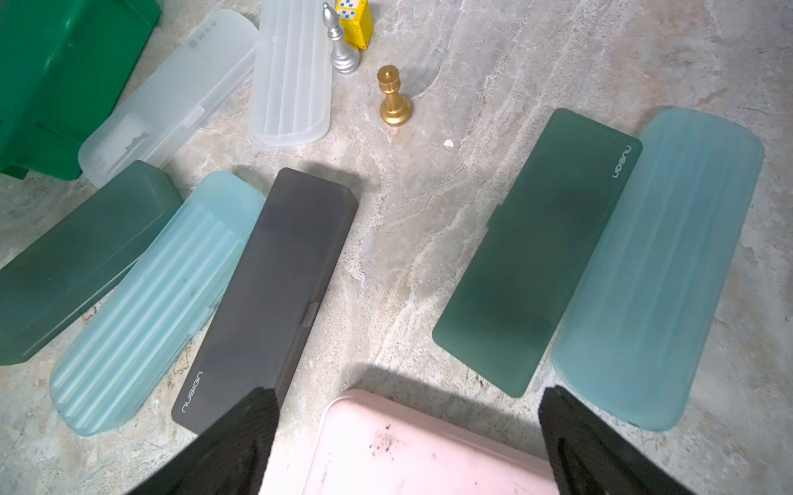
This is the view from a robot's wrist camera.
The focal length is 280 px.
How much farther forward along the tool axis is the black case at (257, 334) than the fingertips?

Along the gripper's pointing direction, the black case at (257, 334) lies ahead of the fingertips by 3.8 inches.

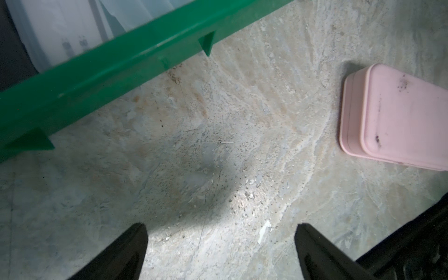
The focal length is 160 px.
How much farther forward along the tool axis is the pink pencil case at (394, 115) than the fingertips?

Along the gripper's pointing direction, the pink pencil case at (394, 115) lies ahead of the fingertips by 3.6 inches.

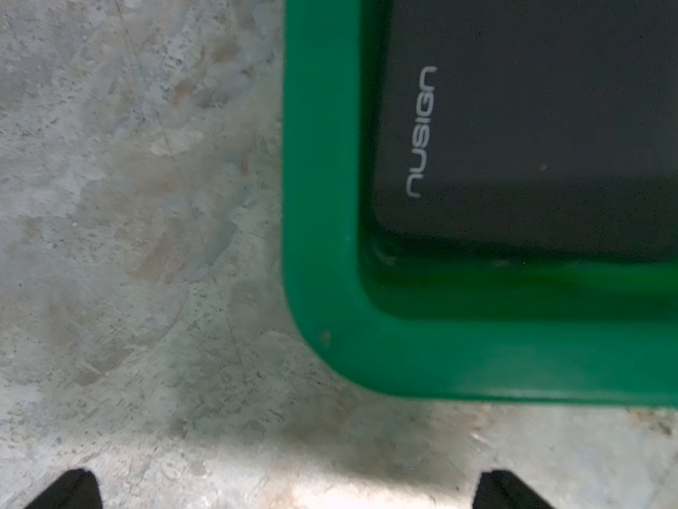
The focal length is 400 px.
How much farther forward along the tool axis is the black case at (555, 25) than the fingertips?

Along the gripper's pointing direction, the black case at (555, 25) lies ahead of the fingertips by 1.8 inches.

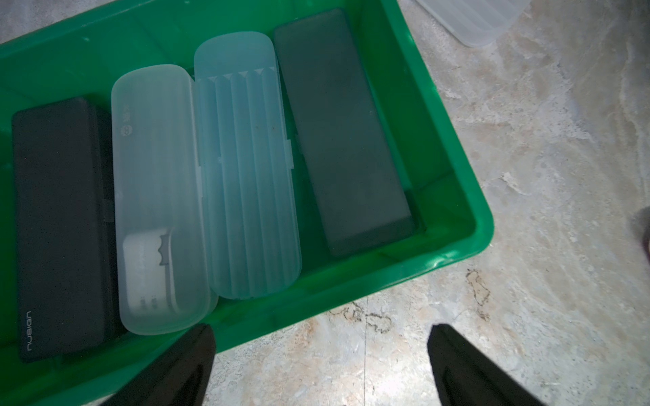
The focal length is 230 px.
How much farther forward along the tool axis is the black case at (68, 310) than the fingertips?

Along the gripper's pointing direction, the black case at (68, 310) lies ahead of the fingertips by 2.3 inches.

